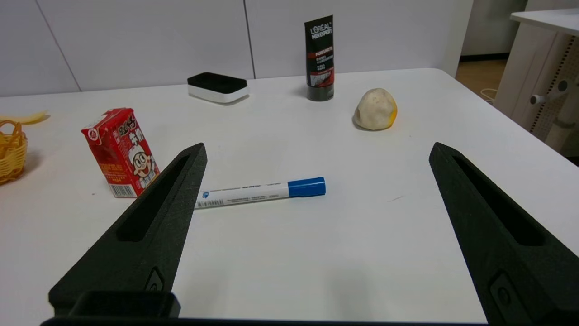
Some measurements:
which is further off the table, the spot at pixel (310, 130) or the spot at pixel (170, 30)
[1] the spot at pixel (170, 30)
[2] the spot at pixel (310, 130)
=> 1
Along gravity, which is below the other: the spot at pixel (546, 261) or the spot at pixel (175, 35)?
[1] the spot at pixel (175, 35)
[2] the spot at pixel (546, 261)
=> 1
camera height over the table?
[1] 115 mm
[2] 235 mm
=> 2
